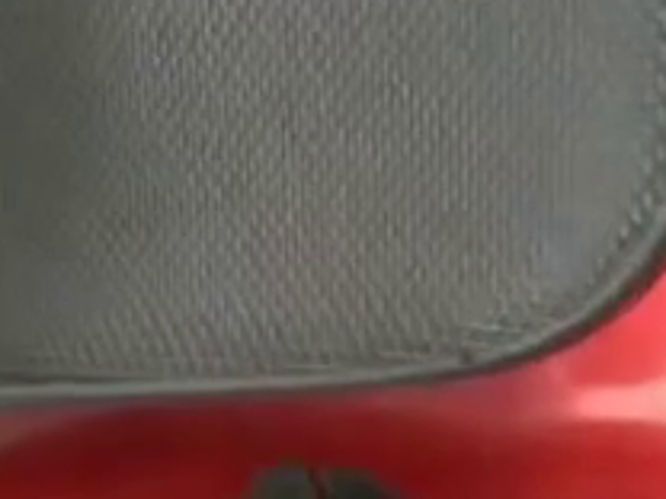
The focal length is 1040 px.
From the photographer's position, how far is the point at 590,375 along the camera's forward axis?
206mm

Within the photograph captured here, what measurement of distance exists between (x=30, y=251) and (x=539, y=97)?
55 millimetres

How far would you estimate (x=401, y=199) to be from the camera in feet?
0.348

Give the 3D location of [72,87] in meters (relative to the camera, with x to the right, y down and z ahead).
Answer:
(-0.027, -0.017, 0.108)

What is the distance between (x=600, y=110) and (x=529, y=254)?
0.015 meters

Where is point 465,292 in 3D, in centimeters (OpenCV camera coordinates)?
(1.3, 0.5, 10.7)

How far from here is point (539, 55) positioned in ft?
0.340

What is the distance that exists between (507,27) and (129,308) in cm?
4.8

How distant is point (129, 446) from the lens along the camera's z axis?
0.711ft

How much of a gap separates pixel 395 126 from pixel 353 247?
1.3 cm

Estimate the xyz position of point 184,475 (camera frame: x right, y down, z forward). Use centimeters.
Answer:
(-3.2, 4.8, 21.6)

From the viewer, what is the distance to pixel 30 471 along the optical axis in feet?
0.720

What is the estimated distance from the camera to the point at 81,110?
10.8 centimetres

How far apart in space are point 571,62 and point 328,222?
1.10 inches

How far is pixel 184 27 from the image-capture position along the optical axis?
0.349 feet

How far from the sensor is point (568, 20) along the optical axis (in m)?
0.103

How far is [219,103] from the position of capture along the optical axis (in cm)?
10.7

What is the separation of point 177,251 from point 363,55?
0.027 metres
